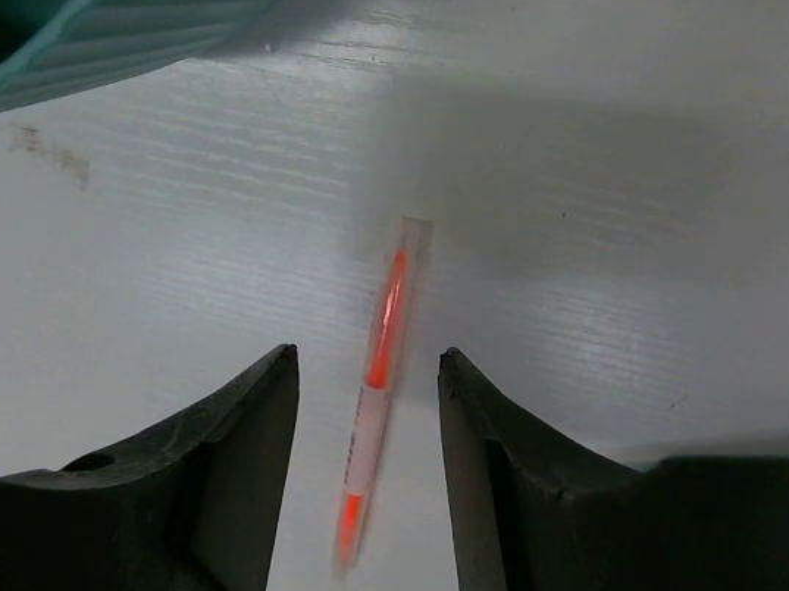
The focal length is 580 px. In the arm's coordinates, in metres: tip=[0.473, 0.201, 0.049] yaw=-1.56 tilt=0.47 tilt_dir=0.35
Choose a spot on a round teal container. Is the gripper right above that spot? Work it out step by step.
Round teal container: at (21, 21)
Where the gripper would land: (387, 305)
Error right in the image ≈ -0.097 m
Error up in the image ≈ 0.080 m
Image right, in the arm's axes = (cos(yaw), sin(yaw)) = (cos(-1.56), sin(-1.56)) = (0.011, -1.000)
Image up, in the arm's axes = (-sin(yaw), cos(yaw)) = (1.000, 0.011)
Move = error right * image right + error up * image up = -0.097 * (0.011, -1.000) + 0.080 * (1.000, 0.011) = (0.079, 0.098) m
New position = tip + move = (0.473, 0.201) + (0.079, 0.098) = (0.552, 0.299) m
Length of the move = sqrt(0.079^2 + 0.098^2) = 0.126 m
Lined up (within 0.02 m)? 0.126 >= 0.02, so no
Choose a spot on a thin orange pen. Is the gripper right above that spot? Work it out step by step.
Thin orange pen: at (387, 330)
Where the gripper would land: (387, 305)
Error right in the image ≈ 0.000 m
Error up in the image ≈ -0.009 m
Image right, in the arm's axes = (cos(yaw), sin(yaw)) = (cos(-1.56), sin(-1.56)) = (0.011, -1.000)
Image up, in the arm's axes = (-sin(yaw), cos(yaw)) = (1.000, 0.011)
Move = error right * image right + error up * image up = 0.000 * (0.011, -1.000) + (-0.009) * (1.000, 0.011) = (-0.009, 0.000) m
New position = tip + move = (0.473, 0.201) + (-0.009, 0.000) = (0.464, 0.201) m
Length of the move = sqrt((-0.009)^2 + 0.000^2) = 0.009 m
Lined up (within 0.02 m)? 0.009 < 0.02, so yes
